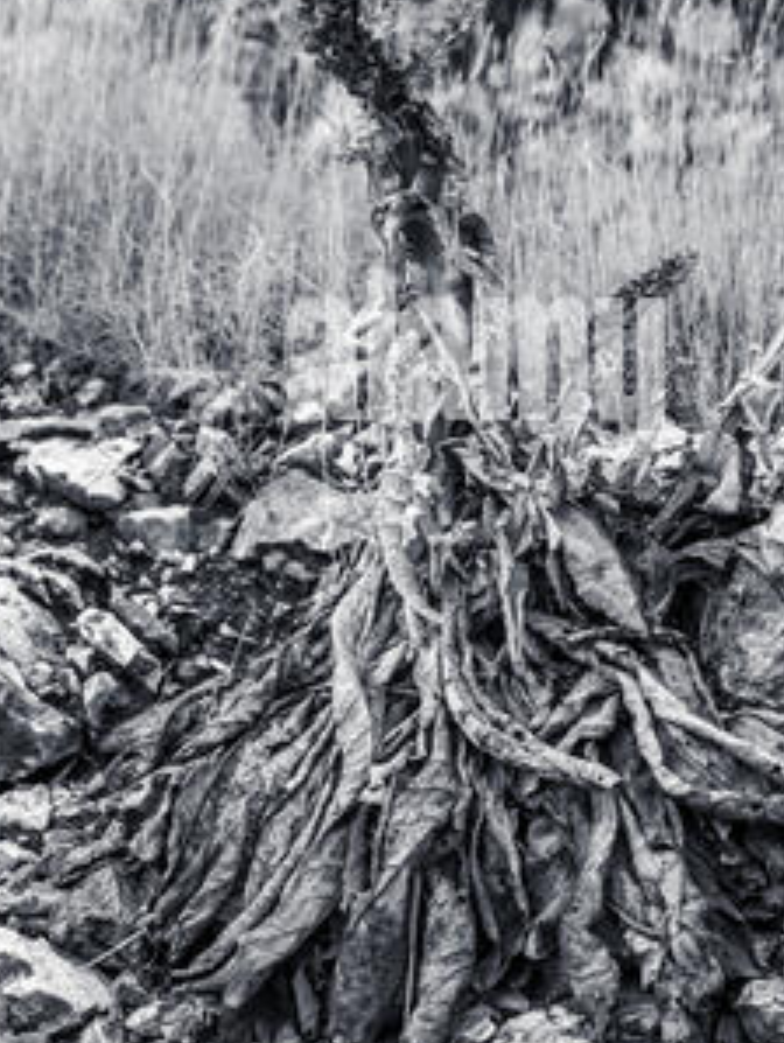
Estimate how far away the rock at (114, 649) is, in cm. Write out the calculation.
Endpoints: (82, 612), (157, 687)
Real span ~ 18.5 cm
Apparent span = sqrt((157 - 82)**2 + (687 - 612)**2) = 106 px
Focal length ~ 2150 px
Distance = focal length * real span / apparent span = 2150 * 18.5 / 106 = 375.2 cm
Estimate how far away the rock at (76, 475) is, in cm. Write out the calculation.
Endpoints: (19, 466), (128, 466)
Real span ~ 20.8 cm
Apparent span = 128 - 19 = 109 px
Distance = focal length * real span / apparent span = 2150 * 20.8 / 109 = 410.3 cm
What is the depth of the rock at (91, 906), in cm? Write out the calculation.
Endpoints: (51, 943), (130, 888)
Real span ~ 14.3 cm
Apparent span = sqrt((130 - 51)**2 + (943 - 888)**2) = 96 px
Distance = focal length * real span / apparent span = 2150 * 14.3 / 96 = 320.3 cm
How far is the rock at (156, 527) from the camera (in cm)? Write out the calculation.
Endpoints: (119, 535), (195, 526)
Real span ~ 14.1 cm
Apparent span = sqrt((195 - 119)**2 + (535 - 526)**2) = 77 px
Distance = focal length * real span / apparent span = 2150 * 14.1 / 77 = 393.7 cm
